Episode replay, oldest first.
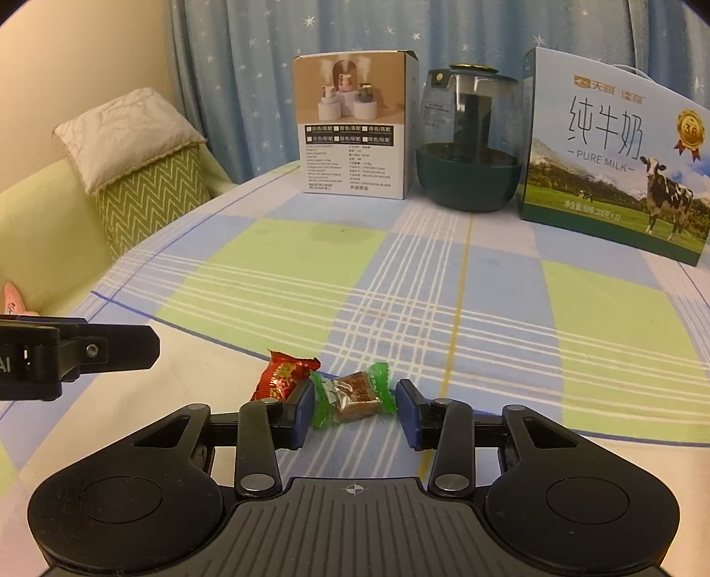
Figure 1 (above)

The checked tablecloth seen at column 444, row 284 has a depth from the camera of 243 mm.
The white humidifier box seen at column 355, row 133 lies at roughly 347 mm from the camera.
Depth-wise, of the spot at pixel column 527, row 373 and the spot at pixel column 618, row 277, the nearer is the spot at pixel column 527, row 373.
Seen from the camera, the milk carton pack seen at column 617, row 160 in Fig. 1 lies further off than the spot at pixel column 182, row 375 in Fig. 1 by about 57 mm.
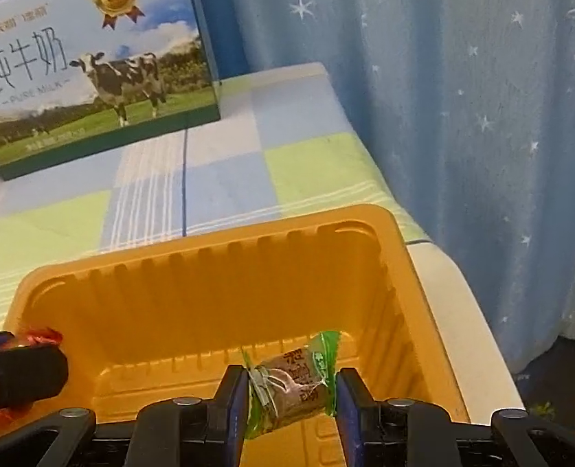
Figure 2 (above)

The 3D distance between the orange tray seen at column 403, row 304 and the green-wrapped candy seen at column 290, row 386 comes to 92 mm.
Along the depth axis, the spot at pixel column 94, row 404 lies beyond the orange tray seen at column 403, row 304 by 58 mm.
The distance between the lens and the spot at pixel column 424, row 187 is 793 mm.
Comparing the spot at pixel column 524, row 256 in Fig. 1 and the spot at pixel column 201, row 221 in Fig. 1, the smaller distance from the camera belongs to the spot at pixel column 524, row 256 in Fig. 1.
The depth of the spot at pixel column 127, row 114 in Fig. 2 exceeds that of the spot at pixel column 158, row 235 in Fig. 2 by 130 mm.
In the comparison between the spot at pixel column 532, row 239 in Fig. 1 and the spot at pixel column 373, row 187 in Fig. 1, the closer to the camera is the spot at pixel column 532, row 239 in Fig. 1.
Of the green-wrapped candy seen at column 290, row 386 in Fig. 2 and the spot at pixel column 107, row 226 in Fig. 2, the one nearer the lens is the green-wrapped candy seen at column 290, row 386 in Fig. 2.
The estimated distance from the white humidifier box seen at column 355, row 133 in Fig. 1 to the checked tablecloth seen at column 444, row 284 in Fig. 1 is 220 mm.
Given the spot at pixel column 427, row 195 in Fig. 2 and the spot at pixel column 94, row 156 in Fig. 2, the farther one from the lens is the spot at pixel column 427, row 195 in Fig. 2.
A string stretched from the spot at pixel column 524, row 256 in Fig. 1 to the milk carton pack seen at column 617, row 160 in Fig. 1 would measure 171 mm.
